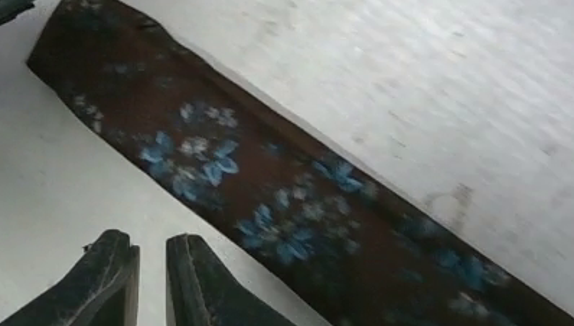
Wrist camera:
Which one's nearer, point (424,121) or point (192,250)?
Point (192,250).
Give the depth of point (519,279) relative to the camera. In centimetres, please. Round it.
Approx. 17 cm.
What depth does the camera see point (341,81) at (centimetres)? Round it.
Approx. 18 cm.
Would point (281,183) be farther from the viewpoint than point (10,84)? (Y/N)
N.
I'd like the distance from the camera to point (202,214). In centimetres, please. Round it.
Approx. 19 cm.
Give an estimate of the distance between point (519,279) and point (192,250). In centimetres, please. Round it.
Approx. 9 cm.
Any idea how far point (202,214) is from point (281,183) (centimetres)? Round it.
Approx. 3 cm.
